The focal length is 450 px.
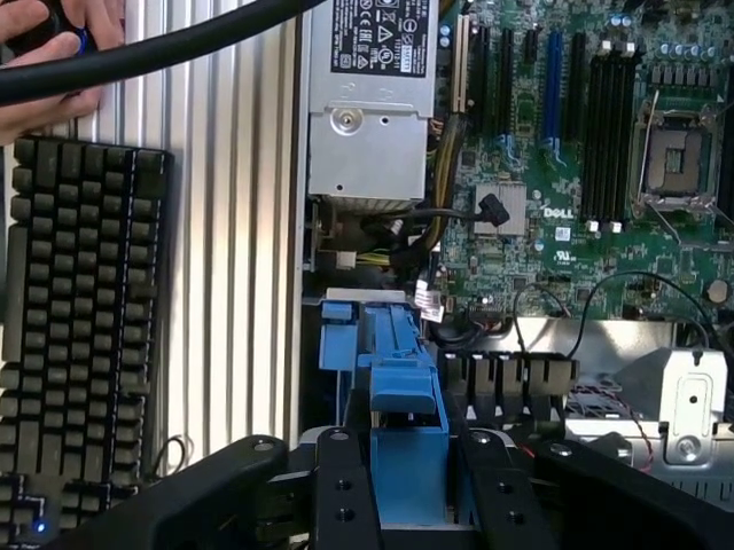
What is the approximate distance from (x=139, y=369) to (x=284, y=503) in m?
0.34

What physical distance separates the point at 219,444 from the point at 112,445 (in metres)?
0.09

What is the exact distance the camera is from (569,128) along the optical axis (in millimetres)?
387

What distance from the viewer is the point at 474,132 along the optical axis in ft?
1.26

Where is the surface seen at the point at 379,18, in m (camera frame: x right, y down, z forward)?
(0.007, -0.137, 0.234)

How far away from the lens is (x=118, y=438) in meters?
0.38

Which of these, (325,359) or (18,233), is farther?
(18,233)

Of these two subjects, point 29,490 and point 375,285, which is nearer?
point 375,285

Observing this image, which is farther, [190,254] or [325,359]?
[190,254]

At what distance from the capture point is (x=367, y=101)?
9.37 inches

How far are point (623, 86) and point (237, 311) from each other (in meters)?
0.39

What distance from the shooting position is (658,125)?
39.0cm

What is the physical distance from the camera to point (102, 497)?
38.7cm

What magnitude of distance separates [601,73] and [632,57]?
0.086 feet

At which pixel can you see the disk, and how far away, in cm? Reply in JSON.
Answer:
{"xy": [407, 441], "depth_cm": 11.6}

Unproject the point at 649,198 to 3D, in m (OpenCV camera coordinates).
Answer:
(0.250, -0.072, 0.394)

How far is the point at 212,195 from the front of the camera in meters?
0.41

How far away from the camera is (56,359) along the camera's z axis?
37.8 centimetres
